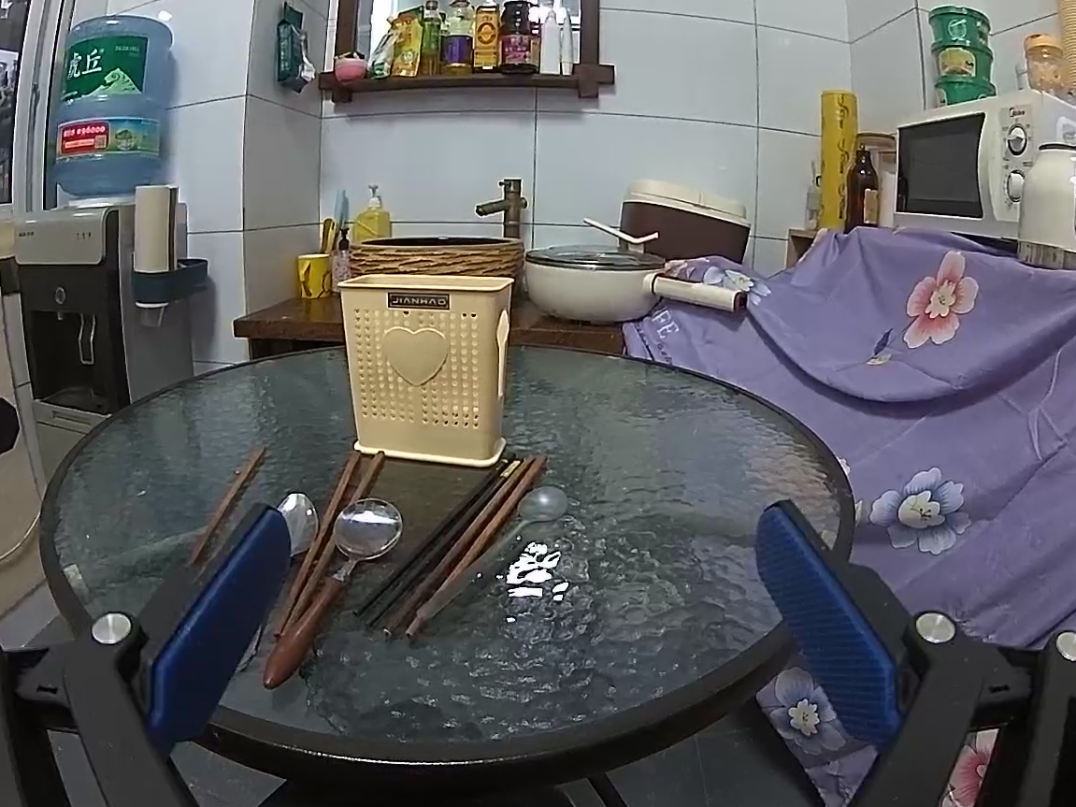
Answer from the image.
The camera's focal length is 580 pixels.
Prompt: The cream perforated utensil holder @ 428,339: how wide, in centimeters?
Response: About 13.7 centimeters.

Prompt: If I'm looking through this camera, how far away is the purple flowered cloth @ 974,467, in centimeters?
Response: About 51.8 centimeters.

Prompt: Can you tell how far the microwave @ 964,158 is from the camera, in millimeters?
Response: About 762 millimeters.

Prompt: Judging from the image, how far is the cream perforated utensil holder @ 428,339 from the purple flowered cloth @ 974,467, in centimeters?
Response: About 64.2 centimeters.

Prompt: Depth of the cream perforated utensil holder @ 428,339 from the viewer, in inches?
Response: About 18.6 inches.

